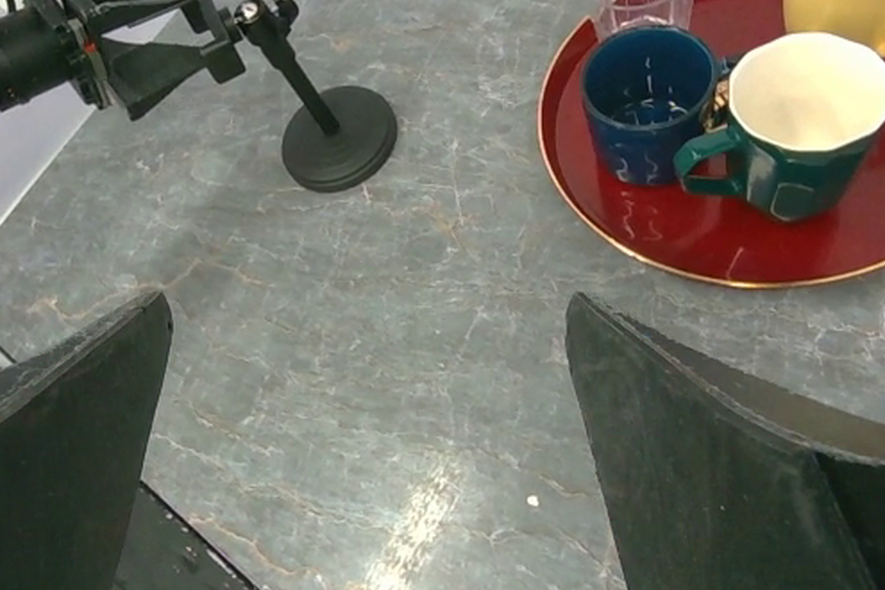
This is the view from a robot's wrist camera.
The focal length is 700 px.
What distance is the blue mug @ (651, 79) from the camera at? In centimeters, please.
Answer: Around 51.3 cm
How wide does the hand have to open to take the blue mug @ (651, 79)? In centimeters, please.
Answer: Around 8.7 cm
